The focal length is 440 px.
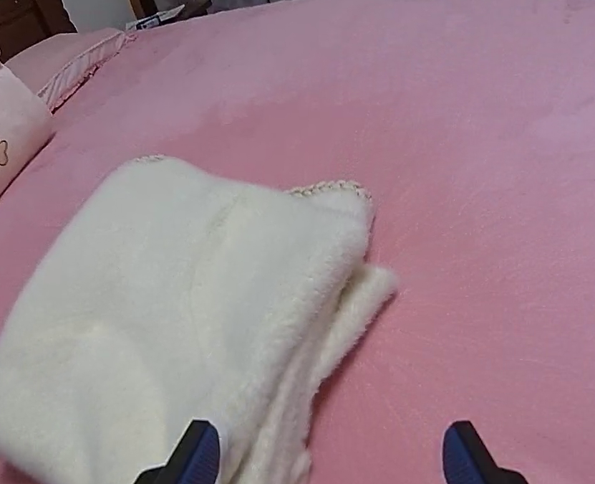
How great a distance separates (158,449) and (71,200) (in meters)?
0.471

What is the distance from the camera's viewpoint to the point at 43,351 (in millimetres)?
274

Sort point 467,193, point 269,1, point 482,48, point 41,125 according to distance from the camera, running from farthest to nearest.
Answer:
point 269,1, point 41,125, point 482,48, point 467,193

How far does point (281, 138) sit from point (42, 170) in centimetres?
48.8

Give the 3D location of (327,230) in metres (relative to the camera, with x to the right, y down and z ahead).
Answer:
(0.019, -0.008, 0.286)

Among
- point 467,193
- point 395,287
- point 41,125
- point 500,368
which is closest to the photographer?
point 500,368

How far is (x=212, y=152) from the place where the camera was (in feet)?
1.778

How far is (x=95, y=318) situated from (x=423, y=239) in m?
0.260

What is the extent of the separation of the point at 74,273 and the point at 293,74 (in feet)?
1.607

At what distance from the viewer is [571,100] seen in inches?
18.27

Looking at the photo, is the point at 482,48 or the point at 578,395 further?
the point at 482,48

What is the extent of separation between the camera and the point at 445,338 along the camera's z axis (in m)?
0.273

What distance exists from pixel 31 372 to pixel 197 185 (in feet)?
0.701

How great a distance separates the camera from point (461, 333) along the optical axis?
0.273 metres

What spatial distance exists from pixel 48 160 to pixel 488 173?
74.6 cm

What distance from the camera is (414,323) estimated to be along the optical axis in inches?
11.38

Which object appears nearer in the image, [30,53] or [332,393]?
[332,393]

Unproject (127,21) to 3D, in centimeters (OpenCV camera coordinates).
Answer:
(-84.8, -112.0, 187.6)

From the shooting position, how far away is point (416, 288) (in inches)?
12.20

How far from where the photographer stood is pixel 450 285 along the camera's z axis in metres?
0.304

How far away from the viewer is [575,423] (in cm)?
20.7

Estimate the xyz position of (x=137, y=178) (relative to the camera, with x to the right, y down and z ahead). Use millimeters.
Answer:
(-154, -64, 402)
